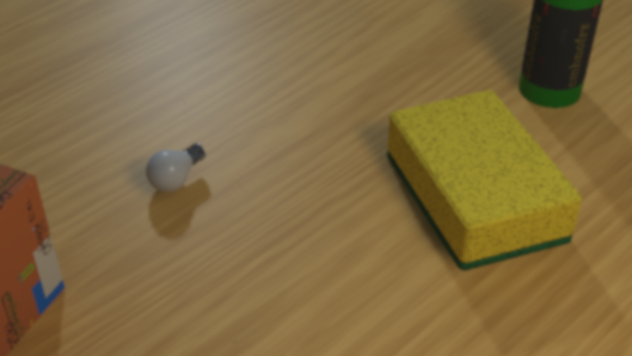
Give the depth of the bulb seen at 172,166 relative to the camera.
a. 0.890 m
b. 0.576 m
b
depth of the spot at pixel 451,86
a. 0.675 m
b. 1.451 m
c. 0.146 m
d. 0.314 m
a
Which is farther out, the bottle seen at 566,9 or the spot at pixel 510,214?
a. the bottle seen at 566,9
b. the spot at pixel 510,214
a
